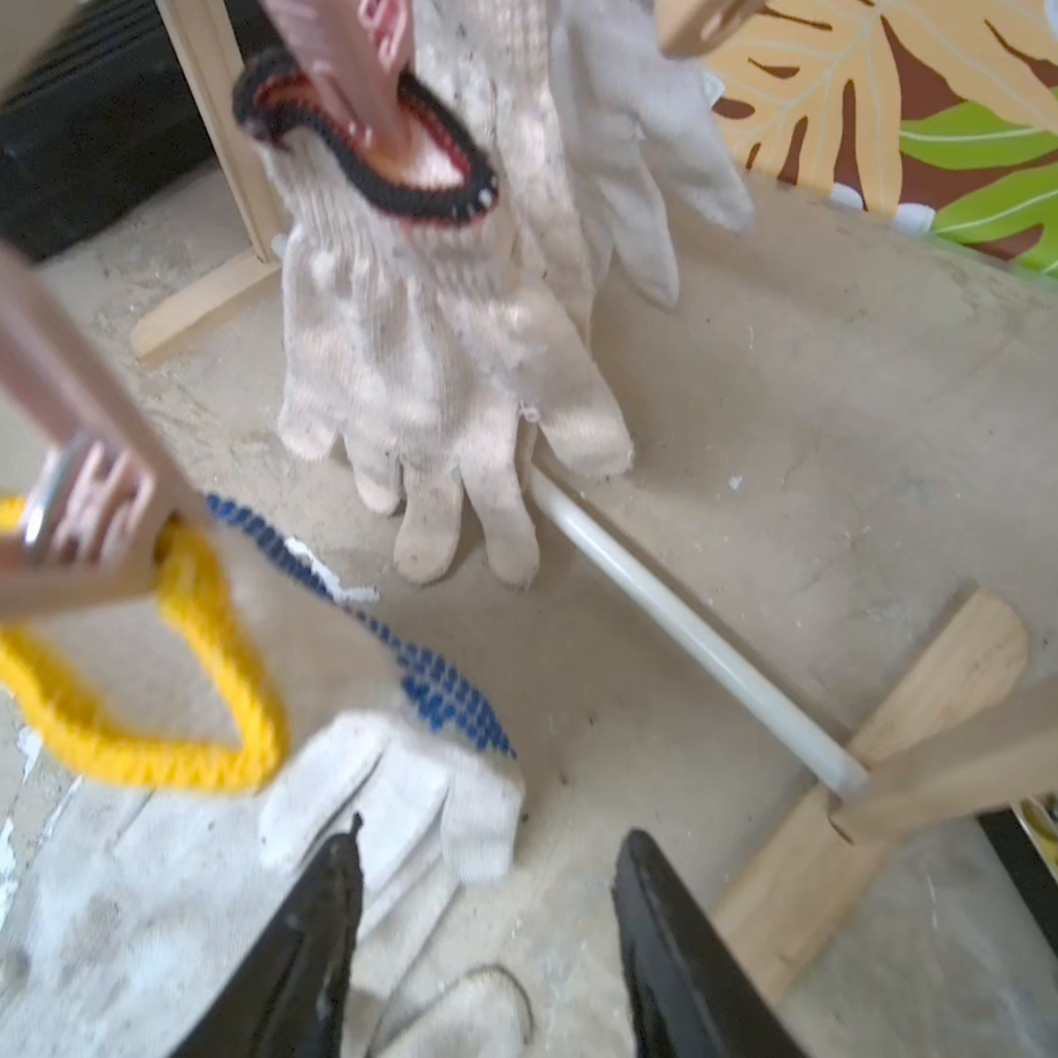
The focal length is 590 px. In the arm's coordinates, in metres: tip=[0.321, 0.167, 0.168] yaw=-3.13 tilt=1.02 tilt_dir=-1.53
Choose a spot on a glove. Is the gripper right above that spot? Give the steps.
Glove: at (435, 346)
Where the gripper would land: (504, 897)
Error right in the picture ~ -0.018 m
Error up in the picture ~ 0.141 m
Picture right, in the arm's axes = (cos(yaw), sin(yaw)) = (cos(-3.13), sin(-3.13)) = (-1.000, -0.012)
Picture up, in the arm's axes = (-sin(yaw), cos(yaw)) = (0.012, -1.000)
Move = error right * picture right + error up * picture up = -0.018 * (-1.000, -0.012) + 0.141 * (0.012, -1.000) = (0.020, -0.141) m
New position = tip + move = (0.321, 0.167) + (0.020, -0.141) = (0.341, 0.026) m
Length of the move = sqrt(0.020**2 + (-0.141)**2) = 0.142 m
Lined up (within 0.02 m)? 0.142 >= 0.02, so no
